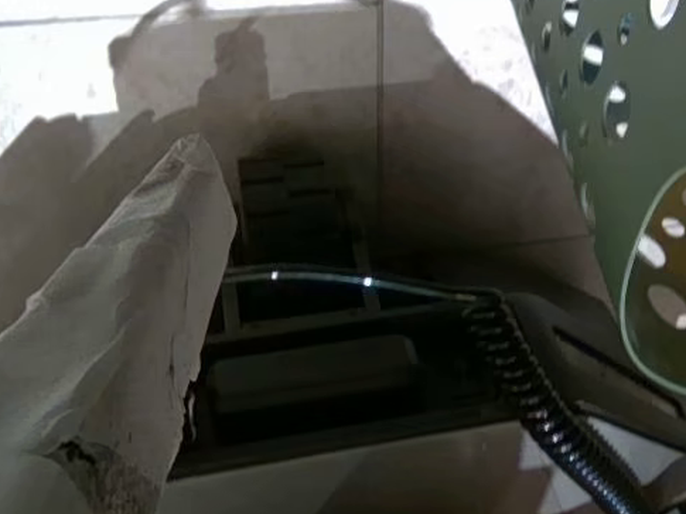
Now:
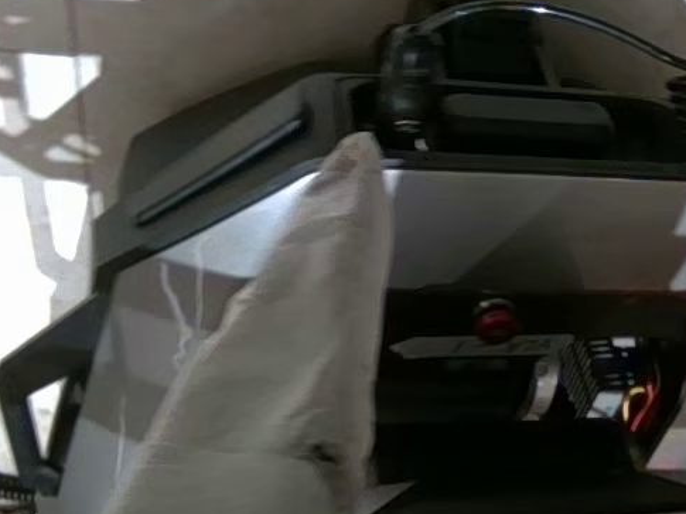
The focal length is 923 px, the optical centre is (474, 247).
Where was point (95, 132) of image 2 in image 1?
out of view
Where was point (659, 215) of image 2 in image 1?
[487, 459]
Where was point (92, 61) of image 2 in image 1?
out of view
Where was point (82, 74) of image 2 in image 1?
out of view
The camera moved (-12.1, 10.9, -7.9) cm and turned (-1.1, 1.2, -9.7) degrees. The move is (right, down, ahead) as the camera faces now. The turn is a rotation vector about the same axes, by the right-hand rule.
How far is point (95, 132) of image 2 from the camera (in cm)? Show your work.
In image 1: out of view, so can't triangulate
Depth ≈ 71.8 cm
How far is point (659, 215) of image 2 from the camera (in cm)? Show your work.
In image 1: (487, 459)
Lens distortion: small
Corrected for the turn = (487, 459) rotated by (1.1, -1.2, 9.7) degrees = (433, 438)
Disparity in x = 433 − 659 = -226 px
Pixels from centre = 433 − 474 = -41 px
Depth = (focal length × move right − pixels from centre × move ahead) ÷ disparity = (923 × (-12.1) − (-41) × (-7.9)) ÷ (-226) = (-11168.3 − 323.9) ÷ (-226) = -11492.2 ÷ (-226) = 50.9 cm
